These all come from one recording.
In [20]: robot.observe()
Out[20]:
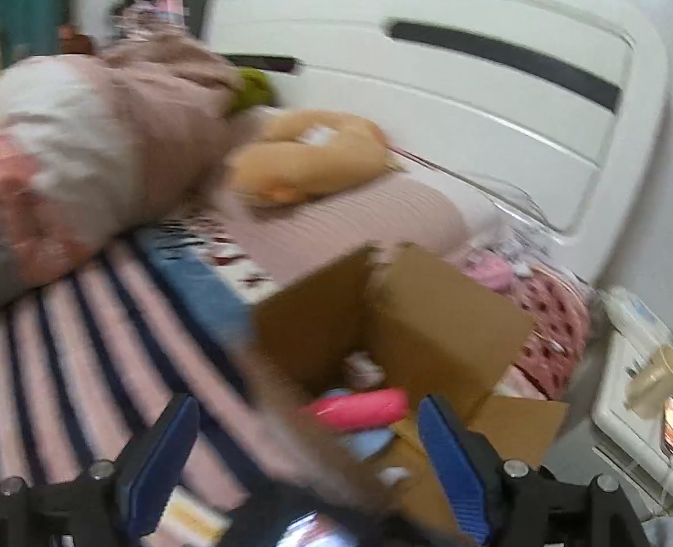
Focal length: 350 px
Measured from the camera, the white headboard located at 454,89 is 0.637 meters away.
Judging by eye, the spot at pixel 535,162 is 0.575 meters from the camera.
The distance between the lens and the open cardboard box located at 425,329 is 0.307 meters.
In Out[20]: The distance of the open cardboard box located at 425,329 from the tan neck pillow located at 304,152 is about 0.365 meters.
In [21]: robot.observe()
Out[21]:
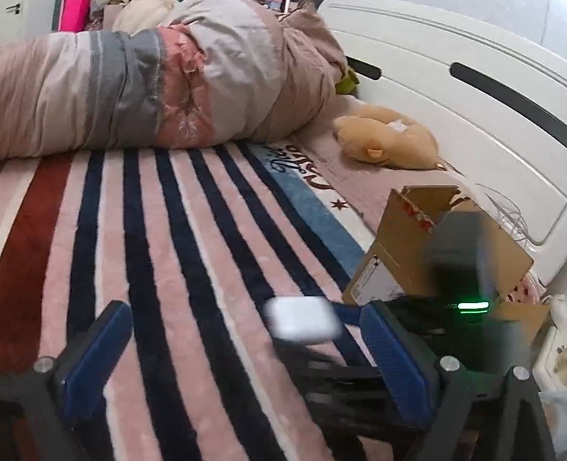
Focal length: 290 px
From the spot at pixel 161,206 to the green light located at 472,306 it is 0.424 meters.
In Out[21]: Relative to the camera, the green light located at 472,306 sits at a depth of 0.108 meters.
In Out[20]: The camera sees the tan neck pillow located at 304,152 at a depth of 0.543 meters.
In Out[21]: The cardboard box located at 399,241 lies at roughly 0.281 meters from the camera.
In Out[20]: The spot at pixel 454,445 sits 0.084 meters from the camera.
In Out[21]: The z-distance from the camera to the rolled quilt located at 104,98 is 0.409 meters.
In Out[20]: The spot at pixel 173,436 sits 0.083 meters from the camera.
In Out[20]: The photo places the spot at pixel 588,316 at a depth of 0.518 meters.
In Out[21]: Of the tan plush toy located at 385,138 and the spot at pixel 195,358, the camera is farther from the tan plush toy located at 385,138.
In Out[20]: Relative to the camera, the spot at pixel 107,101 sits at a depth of 0.397 meters.
